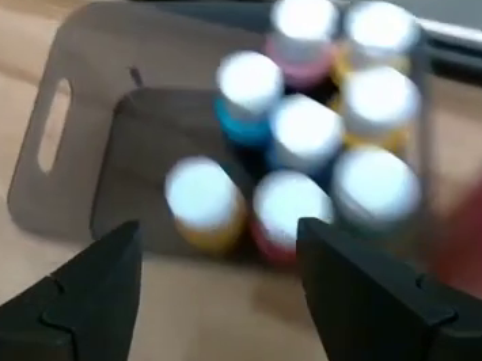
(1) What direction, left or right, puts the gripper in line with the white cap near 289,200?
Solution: Right!
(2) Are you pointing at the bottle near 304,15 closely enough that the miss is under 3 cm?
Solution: no
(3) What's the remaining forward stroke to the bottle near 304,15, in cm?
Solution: 11.7 cm.
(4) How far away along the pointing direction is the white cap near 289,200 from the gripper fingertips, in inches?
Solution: 2.3 in from the fingertips.
